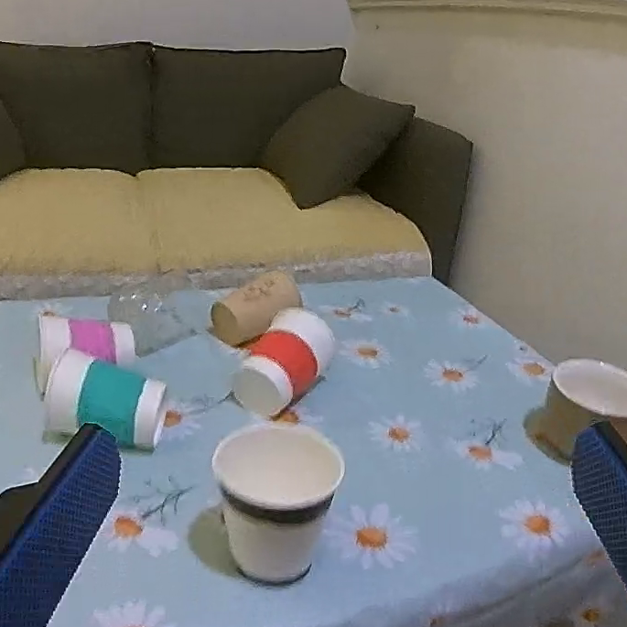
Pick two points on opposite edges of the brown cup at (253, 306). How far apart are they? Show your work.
Actual size ≈ 10.8 cm
Edge pixels: (214, 335), (293, 279)
Apparent size = sqrt((293 - 214)^2 + (335 - 279)^2) = 97 px
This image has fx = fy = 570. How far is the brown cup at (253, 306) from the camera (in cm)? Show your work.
Distance = focal length * actual size / apparent size = 570 * 10.8 / 97 = 63.5 cm
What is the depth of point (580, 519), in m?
0.402
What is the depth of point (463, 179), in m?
1.196
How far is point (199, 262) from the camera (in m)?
0.996
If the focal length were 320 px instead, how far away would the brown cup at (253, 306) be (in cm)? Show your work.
Distance = focal length * actual size / apparent size = 320 * 10.8 / 97 = 35.6 cm
